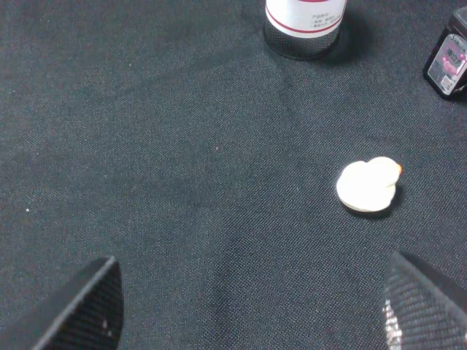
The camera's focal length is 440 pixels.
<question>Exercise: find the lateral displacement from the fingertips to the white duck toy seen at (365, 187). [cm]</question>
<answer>Something like 10.1 centimeters right.</answer>
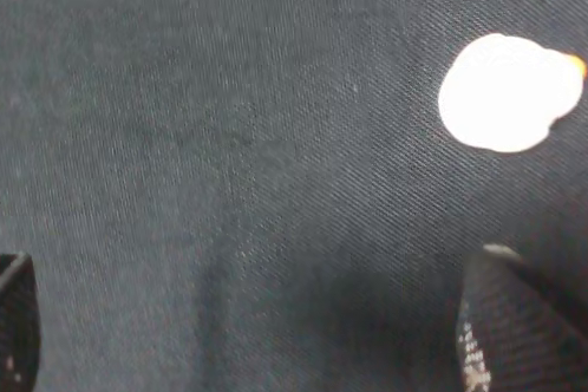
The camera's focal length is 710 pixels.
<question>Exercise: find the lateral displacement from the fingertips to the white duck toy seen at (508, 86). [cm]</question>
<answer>Something like 10.4 centimeters right.</answer>
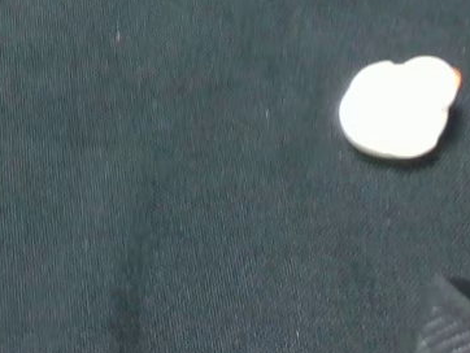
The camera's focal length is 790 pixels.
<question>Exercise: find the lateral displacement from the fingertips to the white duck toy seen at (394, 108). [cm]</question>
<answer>Something like 10.0 centimeters right.</answer>
